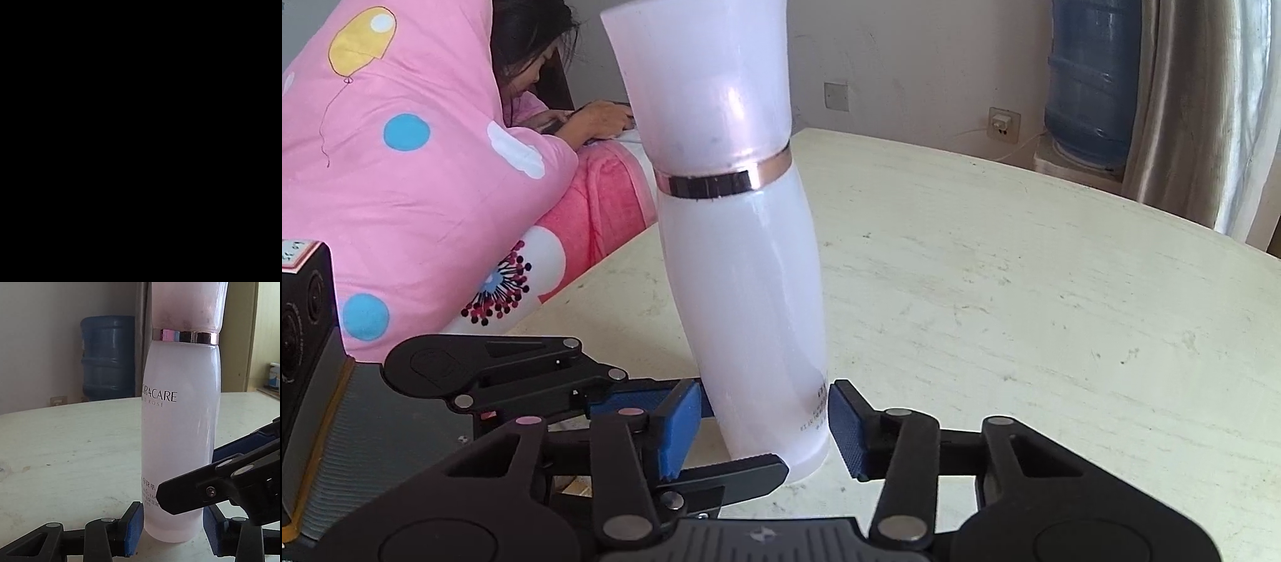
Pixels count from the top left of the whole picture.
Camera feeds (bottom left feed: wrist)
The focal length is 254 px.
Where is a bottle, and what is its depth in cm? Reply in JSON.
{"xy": [181, 433], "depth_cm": 13.0}
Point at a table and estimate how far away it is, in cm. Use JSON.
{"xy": [52, 461], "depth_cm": 25.5}
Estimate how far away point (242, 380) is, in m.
1.050
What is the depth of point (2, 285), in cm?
77.6
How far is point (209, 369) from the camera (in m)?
0.122
